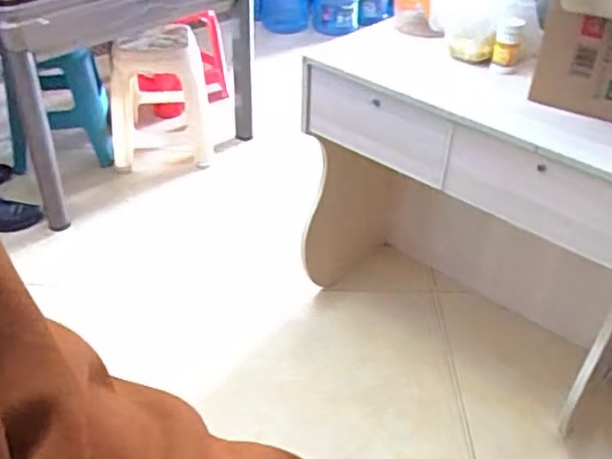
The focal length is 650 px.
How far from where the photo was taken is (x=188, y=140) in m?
2.459

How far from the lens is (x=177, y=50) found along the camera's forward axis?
234.5 centimetres

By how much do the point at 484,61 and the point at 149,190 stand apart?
1441 mm

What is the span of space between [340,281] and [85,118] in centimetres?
105.0

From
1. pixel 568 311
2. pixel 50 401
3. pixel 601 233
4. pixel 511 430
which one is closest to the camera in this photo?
pixel 50 401

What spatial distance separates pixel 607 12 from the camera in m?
1.118

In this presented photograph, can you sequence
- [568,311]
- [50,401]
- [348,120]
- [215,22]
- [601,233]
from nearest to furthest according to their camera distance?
[50,401], [601,233], [348,120], [568,311], [215,22]

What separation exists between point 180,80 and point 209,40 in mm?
347

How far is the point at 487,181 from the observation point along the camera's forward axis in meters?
1.273

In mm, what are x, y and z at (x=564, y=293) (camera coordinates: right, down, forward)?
(742, 181, 1827)

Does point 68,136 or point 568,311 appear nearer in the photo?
point 568,311

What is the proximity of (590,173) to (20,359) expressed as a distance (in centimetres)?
114.0

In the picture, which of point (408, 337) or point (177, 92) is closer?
point (408, 337)

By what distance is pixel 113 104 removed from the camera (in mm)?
2417

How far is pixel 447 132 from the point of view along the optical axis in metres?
1.269

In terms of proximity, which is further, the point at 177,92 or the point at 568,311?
the point at 177,92

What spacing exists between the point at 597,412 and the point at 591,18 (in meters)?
1.005

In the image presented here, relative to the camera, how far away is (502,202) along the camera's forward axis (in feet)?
4.187

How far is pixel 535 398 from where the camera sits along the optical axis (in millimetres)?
1678

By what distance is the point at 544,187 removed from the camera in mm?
1206

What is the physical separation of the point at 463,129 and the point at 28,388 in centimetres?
117.0

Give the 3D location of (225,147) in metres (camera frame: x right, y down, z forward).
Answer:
(-0.302, -0.315, 2.485)

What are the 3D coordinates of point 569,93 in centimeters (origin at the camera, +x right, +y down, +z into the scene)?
(53.3, -27.4, 127.8)
